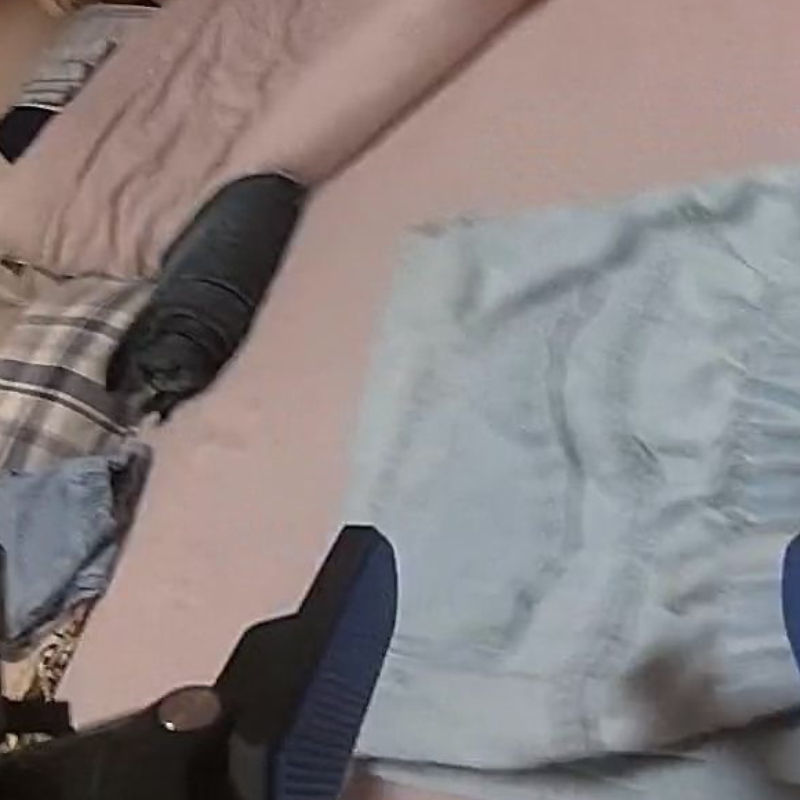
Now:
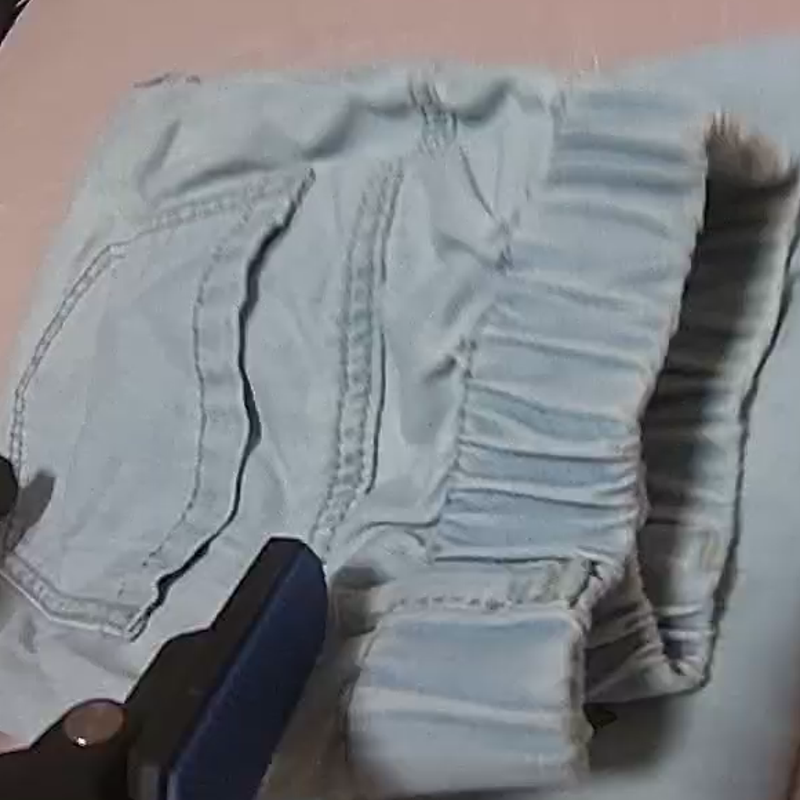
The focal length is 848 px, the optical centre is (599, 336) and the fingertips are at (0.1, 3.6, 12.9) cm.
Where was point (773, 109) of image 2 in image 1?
out of view
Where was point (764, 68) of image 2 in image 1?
out of view
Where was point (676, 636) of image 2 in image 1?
out of view
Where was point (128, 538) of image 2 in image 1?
[486, 582]
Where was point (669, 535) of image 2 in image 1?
out of view
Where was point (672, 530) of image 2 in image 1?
out of view
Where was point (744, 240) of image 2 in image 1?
out of view
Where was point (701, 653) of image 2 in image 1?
out of view
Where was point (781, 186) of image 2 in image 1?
out of view
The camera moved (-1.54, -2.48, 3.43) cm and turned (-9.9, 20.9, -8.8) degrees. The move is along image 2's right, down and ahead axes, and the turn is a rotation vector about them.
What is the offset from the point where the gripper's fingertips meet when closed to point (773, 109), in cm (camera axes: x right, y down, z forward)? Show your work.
Match in image 1: out of view, so can't triangulate
Estimated depth ≈ 17.2 cm
Right of the camera ≈ 3.7 cm
Down from the camera ≈ -4.8 cm
Offset = (right, down, depth) - fingertips = (3.7, -4.8, 17.2) - (0.1, 3.6, 12.9) = (3.6, -8.4, 4.3) cm
Is that point where the fingertips would close? no
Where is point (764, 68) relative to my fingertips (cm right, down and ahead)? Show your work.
Match in image 1: out of view, so can't triangulate
Estimated depth ≈ 18.0 cm
Right of the camera ≈ 3.7 cm
Down from the camera ≈ -6.0 cm
Offset = (right, down, depth) - fingertips = (3.7, -6.0, 18.0) - (0.1, 3.6, 12.9) = (3.6, -9.6, 5.1) cm
Is that point where the fingertips would close? no
